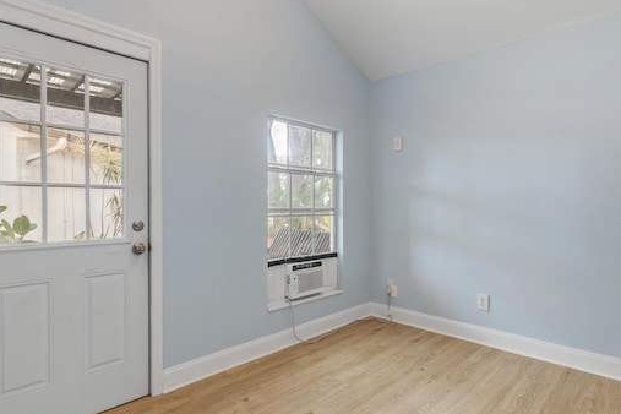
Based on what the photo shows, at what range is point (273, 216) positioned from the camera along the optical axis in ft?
9.82

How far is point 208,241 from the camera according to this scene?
2457mm

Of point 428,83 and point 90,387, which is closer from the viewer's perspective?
point 90,387

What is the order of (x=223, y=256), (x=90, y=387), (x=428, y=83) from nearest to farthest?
(x=90, y=387)
(x=223, y=256)
(x=428, y=83)

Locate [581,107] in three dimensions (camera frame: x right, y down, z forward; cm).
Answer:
(192, -71, 243)

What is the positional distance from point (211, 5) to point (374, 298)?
2.94 m

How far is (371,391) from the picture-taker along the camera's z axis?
223 centimetres

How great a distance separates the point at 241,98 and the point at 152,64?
24.4 inches

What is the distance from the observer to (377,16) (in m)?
2.99

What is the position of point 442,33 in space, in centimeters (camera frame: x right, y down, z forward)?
(111, -145, 292)

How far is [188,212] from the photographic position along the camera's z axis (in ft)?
7.71

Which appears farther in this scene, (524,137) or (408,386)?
(524,137)

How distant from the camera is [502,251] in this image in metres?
2.82

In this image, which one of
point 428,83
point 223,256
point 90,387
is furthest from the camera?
point 428,83

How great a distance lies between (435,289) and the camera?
3.23 metres

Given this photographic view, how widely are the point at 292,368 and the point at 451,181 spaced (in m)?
2.02

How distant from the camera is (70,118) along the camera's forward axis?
1956 mm

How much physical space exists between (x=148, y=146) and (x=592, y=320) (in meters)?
3.16

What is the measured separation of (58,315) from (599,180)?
3384 mm

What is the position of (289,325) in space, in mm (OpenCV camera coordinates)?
(-164, 965, 2954)

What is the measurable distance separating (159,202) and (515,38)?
113 inches

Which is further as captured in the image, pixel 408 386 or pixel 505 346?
pixel 505 346

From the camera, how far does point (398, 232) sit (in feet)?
11.5
